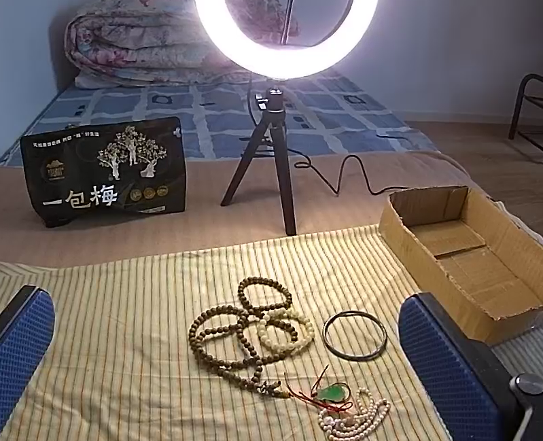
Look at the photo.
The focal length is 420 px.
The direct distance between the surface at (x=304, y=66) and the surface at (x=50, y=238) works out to 16.9 in.
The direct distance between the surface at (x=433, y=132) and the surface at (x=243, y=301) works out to 71.6 in.
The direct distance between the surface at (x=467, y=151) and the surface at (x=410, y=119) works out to 16.3 in.
